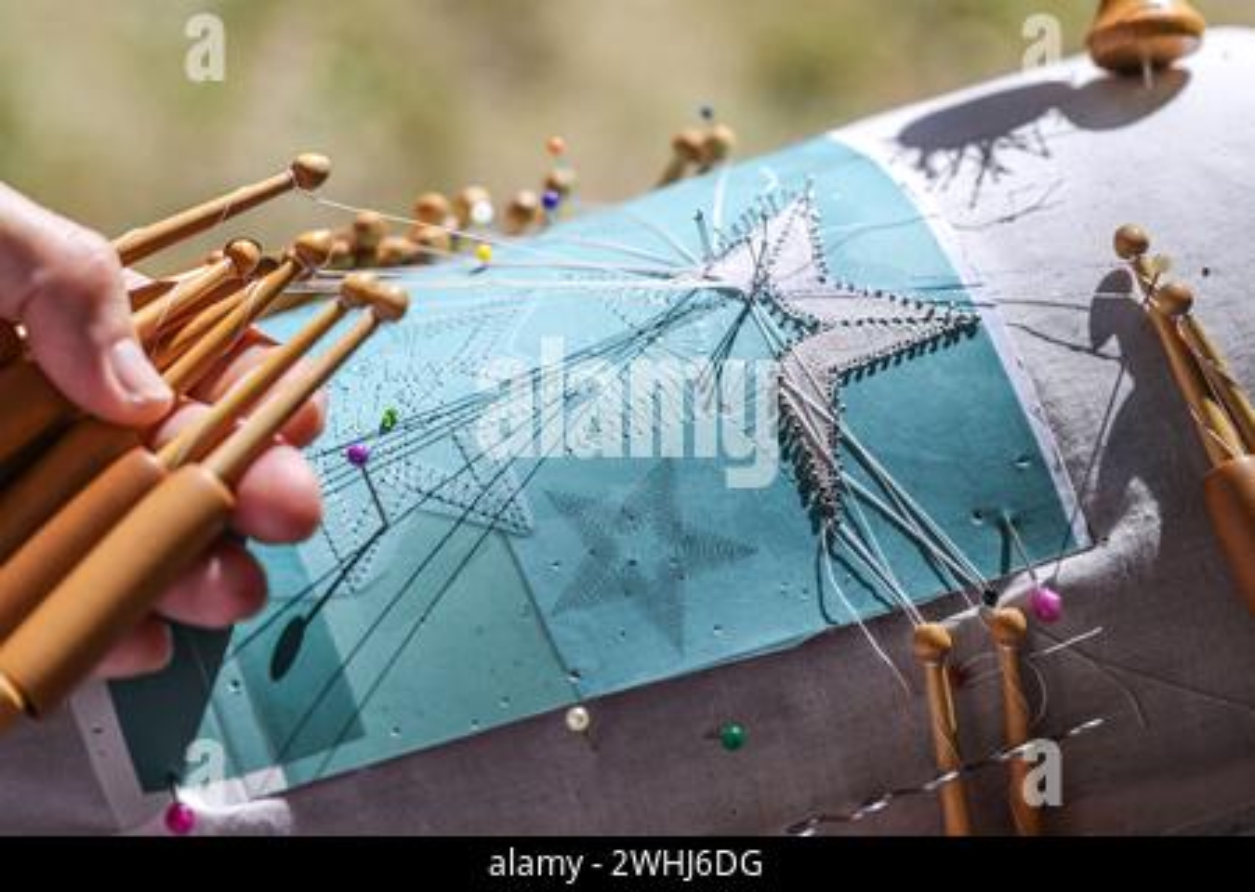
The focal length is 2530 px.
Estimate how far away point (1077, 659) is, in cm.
49.9
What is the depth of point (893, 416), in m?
0.508
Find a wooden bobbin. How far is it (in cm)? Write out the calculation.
Location: (1181, 352)
Opposite edges: (1122, 227), (1228, 458)
Span in pixels = √((1228 - 1122)² + (458 - 227)²) = 254 px
Actual span ≈ 5.0 cm
Depth = focal length × actual span / span in pixels = 2530 × 5.0 / 254 = 49.8 cm
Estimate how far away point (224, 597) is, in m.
0.470
